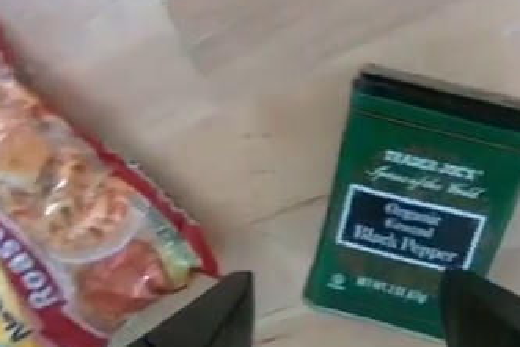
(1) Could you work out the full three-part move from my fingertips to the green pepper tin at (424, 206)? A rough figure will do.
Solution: You'd move 25 millimetres to the right, 1 millimetre up and 54 millimetres forward.
